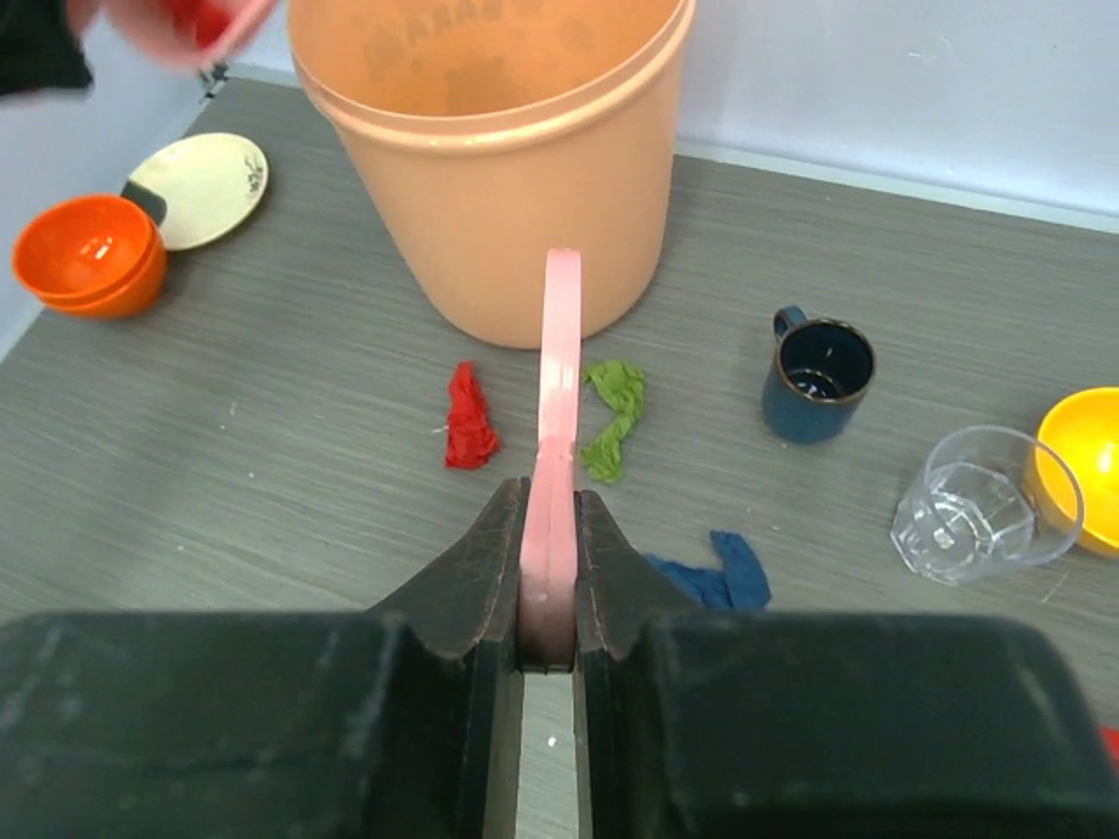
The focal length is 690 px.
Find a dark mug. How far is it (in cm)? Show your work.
Pixel: (822, 374)
Opposite edges: (810, 443), (827, 320)
Apparent size = √((827 - 810)² + (443 - 320)²) = 124 px
Real size ≈ 8.7 cm
Depth = focal length × real size / apparent size = 690 × 8.7 / 124 = 48.4 cm
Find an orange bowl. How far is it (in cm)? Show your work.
Pixel: (76, 254)
Opposite edges: (20, 280), (146, 217)
Apparent size = √((146 - 20)² + (280 - 217)²) = 141 px
Real size ≈ 11.1 cm
Depth = focal length × real size / apparent size = 690 × 11.1 / 141 = 54.3 cm
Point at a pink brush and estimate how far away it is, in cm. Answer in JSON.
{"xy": [546, 621], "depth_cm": 10.1}
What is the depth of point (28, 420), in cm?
58.2
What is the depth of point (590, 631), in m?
0.073
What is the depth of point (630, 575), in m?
0.093
